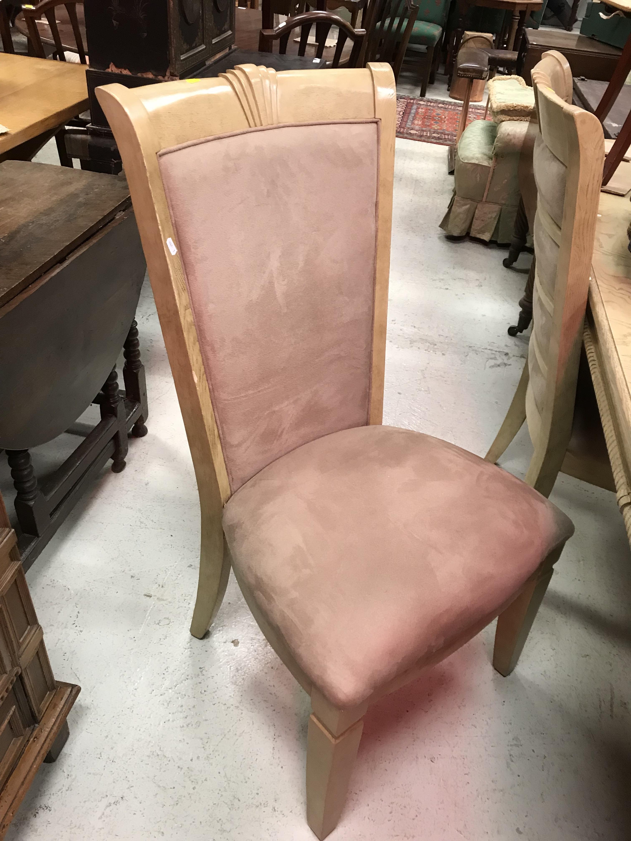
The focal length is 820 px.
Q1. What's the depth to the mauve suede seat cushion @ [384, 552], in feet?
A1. 3.9 feet

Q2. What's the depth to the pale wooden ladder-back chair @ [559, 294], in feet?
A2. 4.4 feet

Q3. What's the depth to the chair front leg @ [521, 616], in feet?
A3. 4.6 feet

